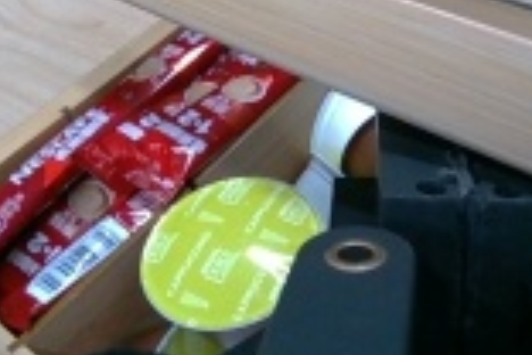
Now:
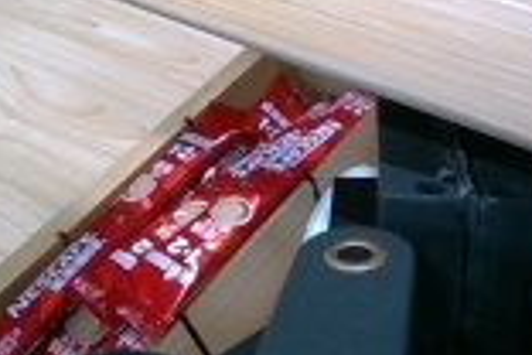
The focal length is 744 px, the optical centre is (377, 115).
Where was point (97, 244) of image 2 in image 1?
[103, 117]
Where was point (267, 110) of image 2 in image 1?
hidden
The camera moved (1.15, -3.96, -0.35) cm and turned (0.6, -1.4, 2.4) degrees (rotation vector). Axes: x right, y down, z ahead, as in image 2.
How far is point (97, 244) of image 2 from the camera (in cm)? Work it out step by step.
Same point in image 1: (103, 117)
Lens distortion: small
Corrected for the turn = (103, 117) rotated by (-0.6, 1.4, -2.4) degrees = (124, 136)
Parallax in y = 136 − 244 = -108 px
Pixels from centre = 136 − 115 = 21 px
Depth = (focal length × move down − pixels from centre × move ahead) ÷ parallax = (744 × (-3.96) − 21 × (-0.35)) ÷ (-108) = (-2946.24 − (-7.35)) ÷ (-108) = -2938.89 ÷ (-108) = 27.2 cm
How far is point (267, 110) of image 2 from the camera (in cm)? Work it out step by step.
Same point in image 1: hidden, so can't triangulate
Depth ≈ 33.7 cm
